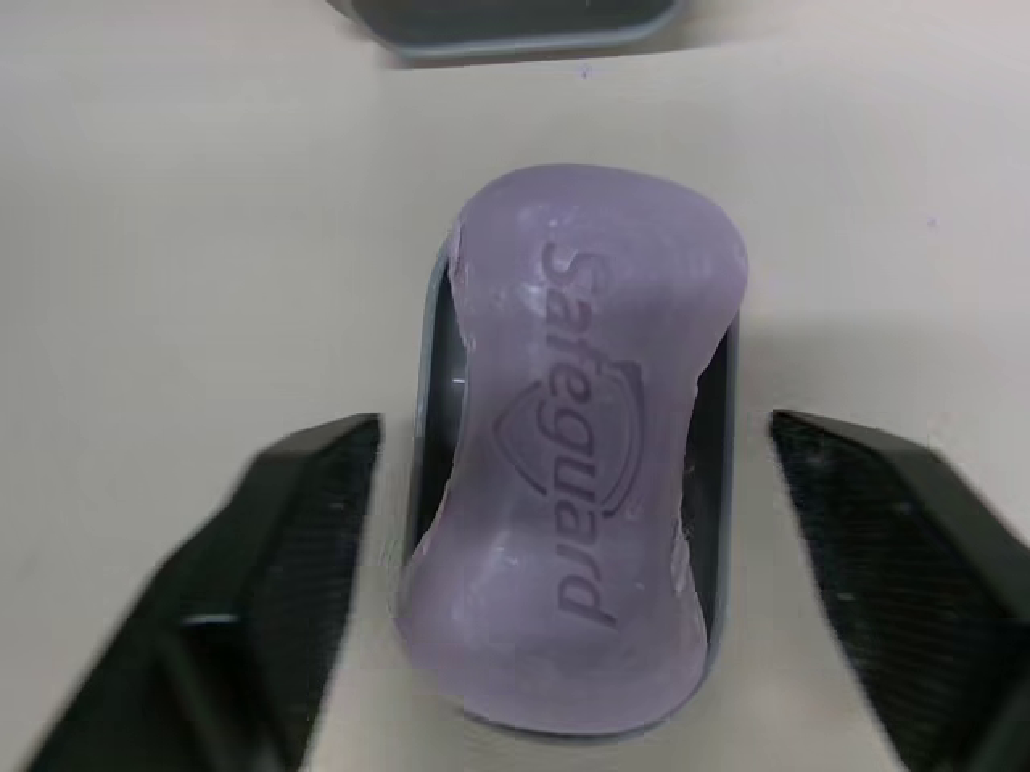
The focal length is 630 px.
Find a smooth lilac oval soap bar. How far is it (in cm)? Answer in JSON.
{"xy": [549, 611], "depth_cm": 7.5}
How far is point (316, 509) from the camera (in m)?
0.08
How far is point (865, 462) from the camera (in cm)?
7.6
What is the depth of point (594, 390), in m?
0.08
